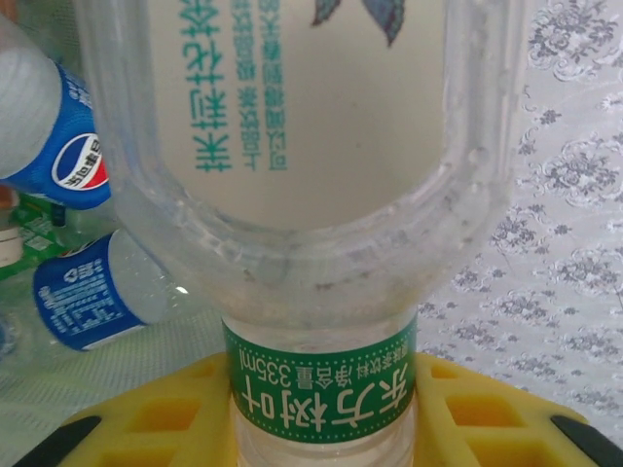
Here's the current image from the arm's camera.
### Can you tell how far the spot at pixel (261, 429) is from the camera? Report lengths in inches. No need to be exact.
3 inches.

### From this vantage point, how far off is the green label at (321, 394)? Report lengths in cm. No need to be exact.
7 centimetres.

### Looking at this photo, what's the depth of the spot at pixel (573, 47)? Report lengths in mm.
266 millimetres.

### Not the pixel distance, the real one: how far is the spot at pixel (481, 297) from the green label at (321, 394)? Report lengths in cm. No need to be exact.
44 centimetres.

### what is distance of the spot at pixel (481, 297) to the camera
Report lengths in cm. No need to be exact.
46 centimetres.

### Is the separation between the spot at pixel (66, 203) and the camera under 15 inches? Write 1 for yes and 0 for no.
1

